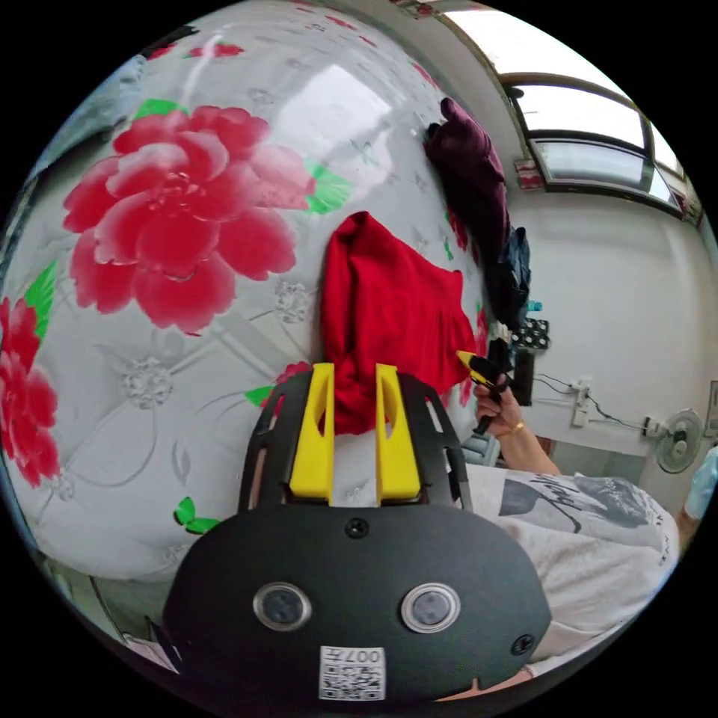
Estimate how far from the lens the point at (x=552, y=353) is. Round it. Approx. 114 centimeters.
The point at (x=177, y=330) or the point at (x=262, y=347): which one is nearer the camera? The point at (x=177, y=330).
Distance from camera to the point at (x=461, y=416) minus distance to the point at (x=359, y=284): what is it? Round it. Approx. 37 centimeters.
